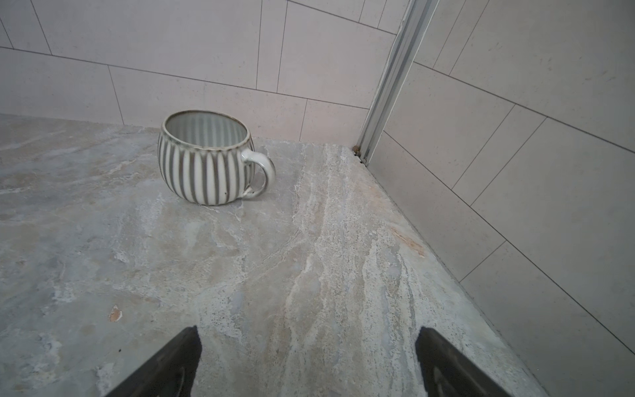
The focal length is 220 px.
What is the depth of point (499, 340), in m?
0.226
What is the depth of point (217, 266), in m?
0.214
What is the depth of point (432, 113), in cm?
37.1
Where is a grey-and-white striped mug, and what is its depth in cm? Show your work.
Position in the image: (208, 157)
Edge pixels: (158, 157), (268, 157)
Size in the image = 268 − 158 = 110 px
True size ≈ 10.9 cm
Depth = focal length × true size / size in the image = 220 × 10.9 / 110 = 21.8 cm
